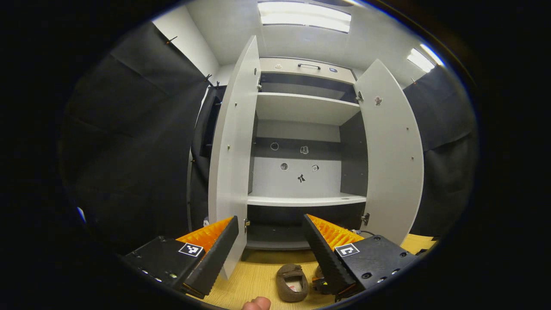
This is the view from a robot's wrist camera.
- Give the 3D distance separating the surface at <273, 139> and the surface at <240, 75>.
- 528 mm
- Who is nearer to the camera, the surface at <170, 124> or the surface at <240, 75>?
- The surface at <240, 75>
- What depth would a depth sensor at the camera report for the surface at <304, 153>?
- 757 mm
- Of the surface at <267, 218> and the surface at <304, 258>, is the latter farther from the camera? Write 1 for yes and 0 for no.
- 0
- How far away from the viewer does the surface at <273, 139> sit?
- 767 mm
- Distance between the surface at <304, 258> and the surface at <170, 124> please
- 1236 mm
